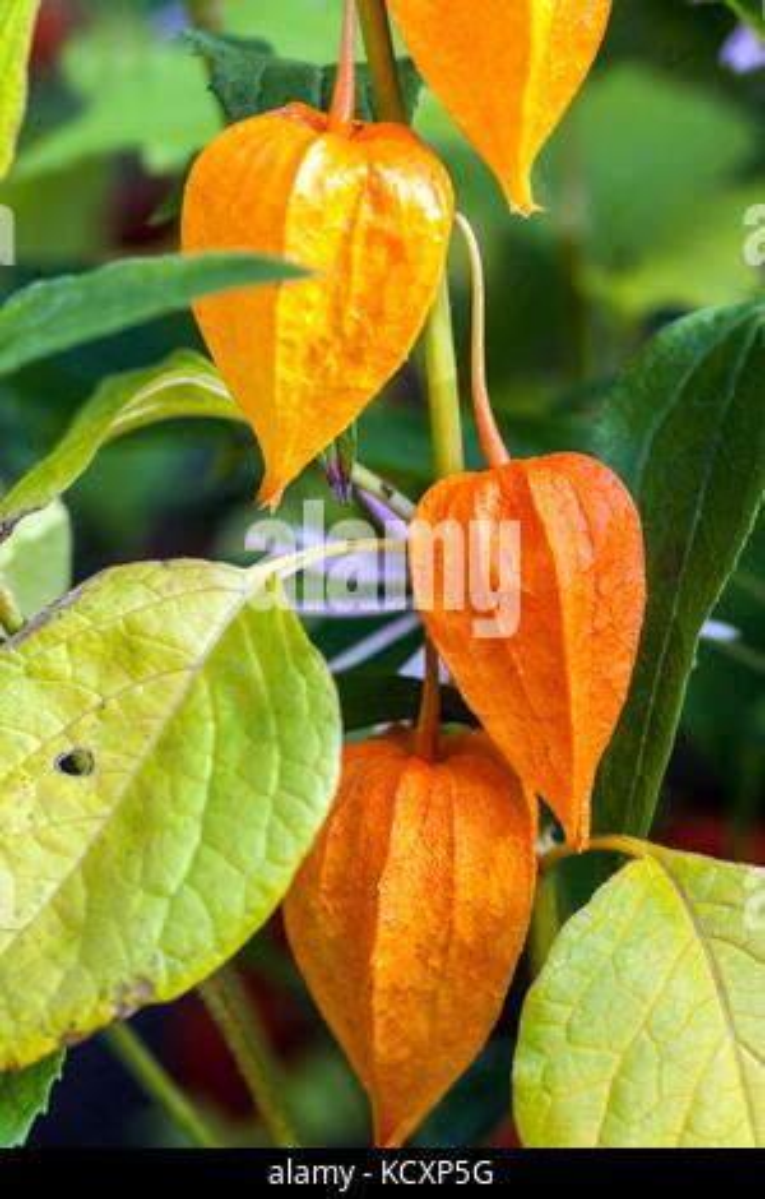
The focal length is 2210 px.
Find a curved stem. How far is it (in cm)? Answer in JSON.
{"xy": [480, 353], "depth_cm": 29.7}
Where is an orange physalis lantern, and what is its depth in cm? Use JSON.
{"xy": [534, 605], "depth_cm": 27.6}
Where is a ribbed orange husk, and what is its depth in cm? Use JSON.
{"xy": [416, 914], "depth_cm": 28.6}
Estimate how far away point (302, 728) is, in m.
0.28
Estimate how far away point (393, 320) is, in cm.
26.8
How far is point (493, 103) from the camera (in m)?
0.27
